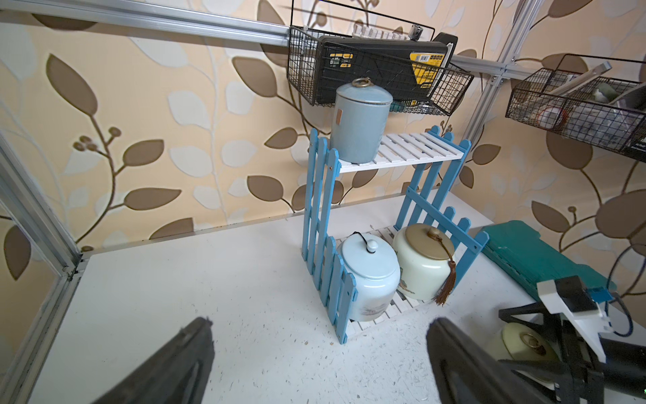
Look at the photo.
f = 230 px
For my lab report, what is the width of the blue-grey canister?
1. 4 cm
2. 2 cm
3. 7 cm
3. 7 cm
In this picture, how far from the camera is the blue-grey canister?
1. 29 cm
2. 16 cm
1. 29 cm
